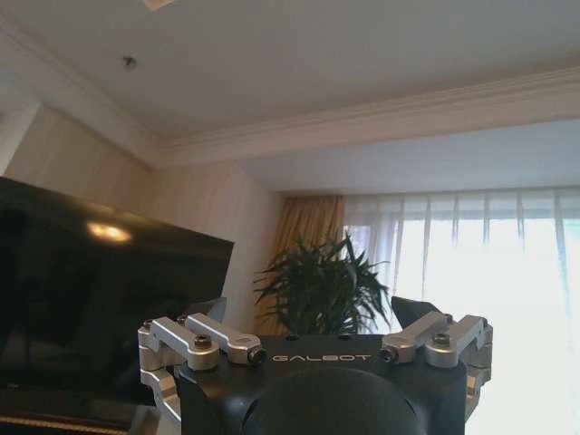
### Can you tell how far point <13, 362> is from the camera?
The depth is 159.4 centimetres.

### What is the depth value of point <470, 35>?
I'd estimate 148.3 centimetres.

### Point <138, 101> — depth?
Maybe 237.4 centimetres.

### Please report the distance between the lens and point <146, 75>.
I'd estimate 210.7 centimetres.

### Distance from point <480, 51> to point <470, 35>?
Roughly 10.4 centimetres.

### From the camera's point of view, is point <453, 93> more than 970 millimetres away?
Yes

